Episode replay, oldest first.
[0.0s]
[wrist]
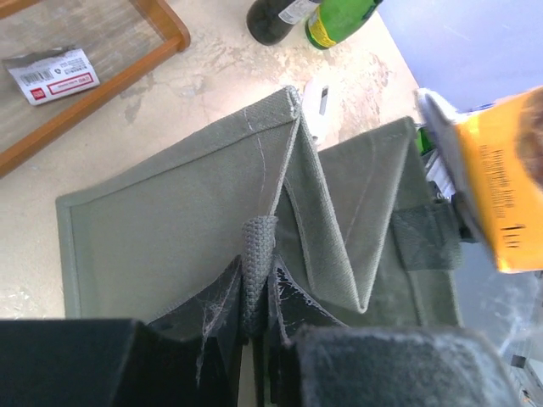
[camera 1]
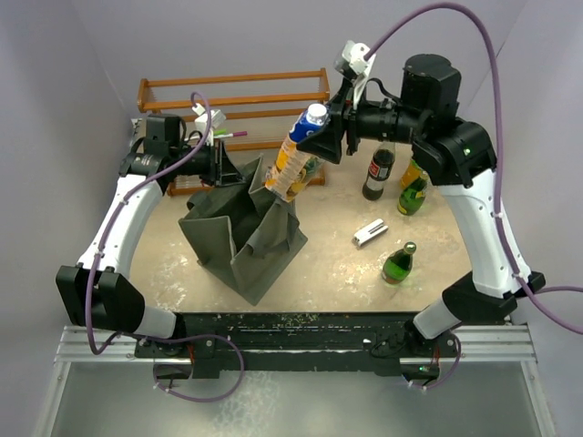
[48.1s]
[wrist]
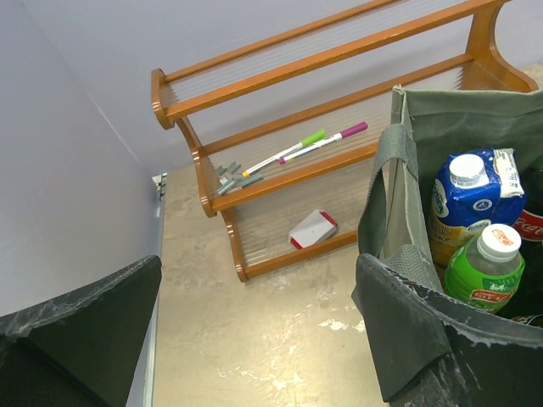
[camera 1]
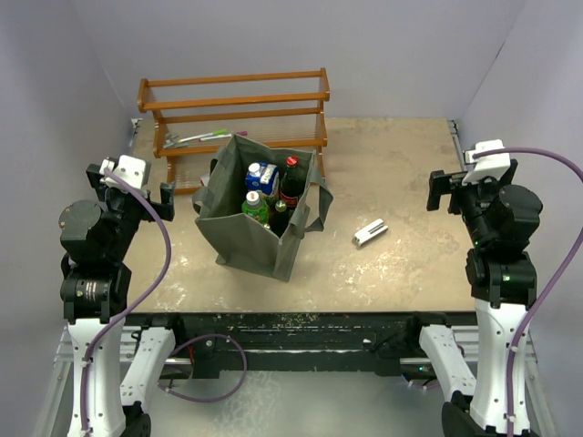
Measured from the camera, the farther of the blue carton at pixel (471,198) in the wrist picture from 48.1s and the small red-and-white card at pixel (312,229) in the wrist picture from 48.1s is the small red-and-white card.
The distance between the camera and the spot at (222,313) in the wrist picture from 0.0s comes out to 8.3 centimeters.
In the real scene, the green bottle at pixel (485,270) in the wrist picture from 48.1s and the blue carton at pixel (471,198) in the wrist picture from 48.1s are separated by 6.6 centimeters, point to point.
